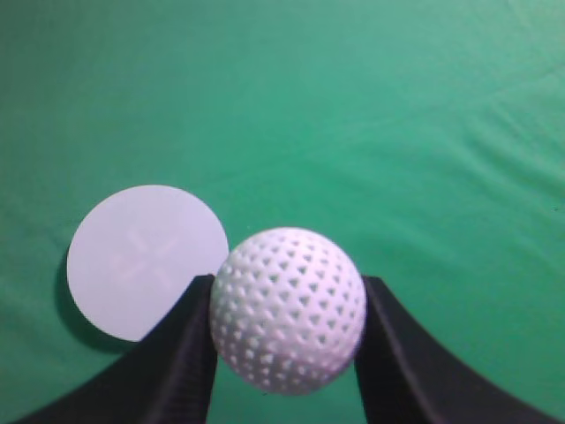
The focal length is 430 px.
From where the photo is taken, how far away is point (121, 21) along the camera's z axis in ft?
1.31

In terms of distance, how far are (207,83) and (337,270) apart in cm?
30.7

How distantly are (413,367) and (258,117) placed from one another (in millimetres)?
308

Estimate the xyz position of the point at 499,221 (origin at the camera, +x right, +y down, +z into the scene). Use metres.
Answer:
(0.164, 0.018, 0.331)

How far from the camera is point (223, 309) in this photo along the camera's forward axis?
0.10 m

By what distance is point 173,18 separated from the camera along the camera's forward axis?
395 millimetres

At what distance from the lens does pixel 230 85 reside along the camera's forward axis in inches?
14.77

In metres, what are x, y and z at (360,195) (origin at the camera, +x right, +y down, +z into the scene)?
(0.062, -0.001, 0.344)

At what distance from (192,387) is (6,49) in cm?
42.6

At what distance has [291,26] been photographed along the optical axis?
0.39 meters

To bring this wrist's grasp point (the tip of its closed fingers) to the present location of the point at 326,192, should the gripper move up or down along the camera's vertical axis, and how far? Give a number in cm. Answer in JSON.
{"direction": "up", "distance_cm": 3.6}

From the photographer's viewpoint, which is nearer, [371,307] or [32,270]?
[371,307]

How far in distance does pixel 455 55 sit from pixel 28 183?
0.37 metres

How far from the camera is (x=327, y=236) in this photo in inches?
13.28

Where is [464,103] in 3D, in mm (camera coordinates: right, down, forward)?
(148, -76, 357)

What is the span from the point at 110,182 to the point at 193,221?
0.08 metres

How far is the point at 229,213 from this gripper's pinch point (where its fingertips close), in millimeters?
231

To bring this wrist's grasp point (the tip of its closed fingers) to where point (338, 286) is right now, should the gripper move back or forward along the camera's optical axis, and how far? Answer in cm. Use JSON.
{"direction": "back", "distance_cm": 2.0}

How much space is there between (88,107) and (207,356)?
0.34 metres

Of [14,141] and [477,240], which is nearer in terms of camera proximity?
[477,240]

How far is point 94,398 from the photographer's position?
0.212ft

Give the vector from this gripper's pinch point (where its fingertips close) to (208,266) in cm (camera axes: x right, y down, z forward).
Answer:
(-5.9, 2.1, 21.3)

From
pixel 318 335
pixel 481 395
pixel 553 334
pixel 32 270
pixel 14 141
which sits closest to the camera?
pixel 481 395

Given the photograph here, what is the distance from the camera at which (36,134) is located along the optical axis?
1.225 ft

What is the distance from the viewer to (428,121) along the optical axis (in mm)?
355

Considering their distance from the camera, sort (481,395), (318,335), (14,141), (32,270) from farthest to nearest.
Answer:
(14,141) → (32,270) → (318,335) → (481,395)

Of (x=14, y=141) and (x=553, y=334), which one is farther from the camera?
(x=14, y=141)
